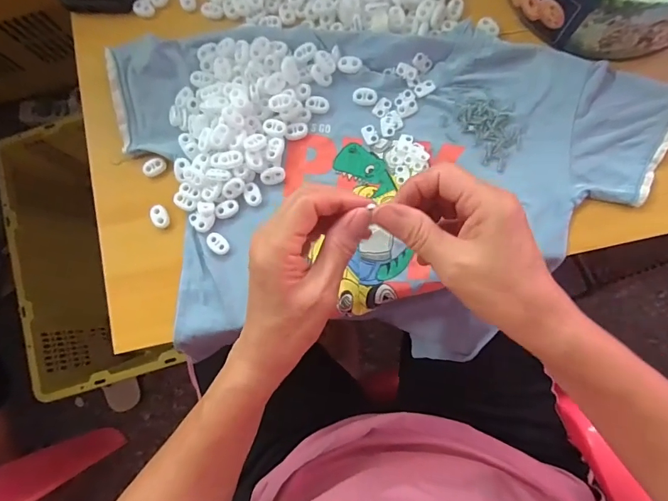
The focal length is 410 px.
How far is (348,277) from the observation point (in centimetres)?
36.4

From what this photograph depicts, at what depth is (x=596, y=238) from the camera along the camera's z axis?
0.37 m

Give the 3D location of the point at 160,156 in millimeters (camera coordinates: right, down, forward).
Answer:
(-165, -89, 391)

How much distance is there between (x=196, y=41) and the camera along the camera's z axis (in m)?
0.40

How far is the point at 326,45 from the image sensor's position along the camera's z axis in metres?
0.38

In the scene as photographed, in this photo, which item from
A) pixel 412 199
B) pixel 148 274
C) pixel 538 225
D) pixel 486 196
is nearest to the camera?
pixel 486 196

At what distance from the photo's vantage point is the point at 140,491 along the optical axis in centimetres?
30.0

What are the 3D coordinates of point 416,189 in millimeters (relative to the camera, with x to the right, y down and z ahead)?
(55, -40, 272)

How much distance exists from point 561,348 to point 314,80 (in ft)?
0.99

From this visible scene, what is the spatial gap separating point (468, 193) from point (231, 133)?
8.67 inches

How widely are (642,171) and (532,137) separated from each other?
9.3 cm

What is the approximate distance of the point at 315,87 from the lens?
387 mm

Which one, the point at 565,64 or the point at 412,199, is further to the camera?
the point at 565,64

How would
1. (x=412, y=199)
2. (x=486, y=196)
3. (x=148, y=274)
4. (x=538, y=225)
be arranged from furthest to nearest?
(x=148, y=274) > (x=538, y=225) > (x=412, y=199) > (x=486, y=196)

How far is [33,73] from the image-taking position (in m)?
0.92

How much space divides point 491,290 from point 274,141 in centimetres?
23.2

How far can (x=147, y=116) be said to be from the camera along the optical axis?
0.40m

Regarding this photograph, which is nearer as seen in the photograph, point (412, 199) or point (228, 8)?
point (412, 199)

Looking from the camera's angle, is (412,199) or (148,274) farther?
(148,274)

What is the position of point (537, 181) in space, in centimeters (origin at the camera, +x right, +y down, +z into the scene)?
(17.8, -6.0, 35.9)

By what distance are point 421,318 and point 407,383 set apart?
13.5 cm

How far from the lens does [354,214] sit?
0.877 feet

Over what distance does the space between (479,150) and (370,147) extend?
98 mm
